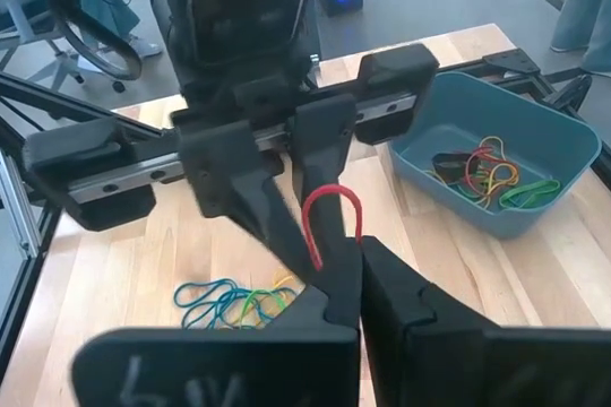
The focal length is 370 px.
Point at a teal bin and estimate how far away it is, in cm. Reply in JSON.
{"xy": [471, 111], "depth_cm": 48.0}
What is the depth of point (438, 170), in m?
0.458
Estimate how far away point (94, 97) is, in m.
1.900
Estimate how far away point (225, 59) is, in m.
0.163
